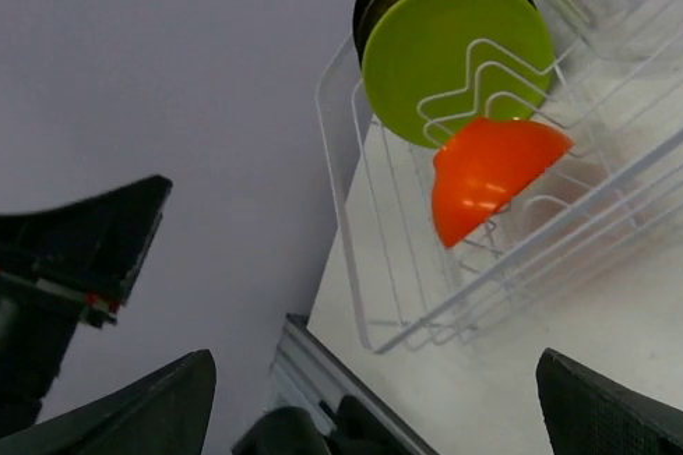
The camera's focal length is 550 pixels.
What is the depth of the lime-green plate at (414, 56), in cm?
42.0
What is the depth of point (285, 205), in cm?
71.4
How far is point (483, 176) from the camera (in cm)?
34.6
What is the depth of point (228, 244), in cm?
69.4
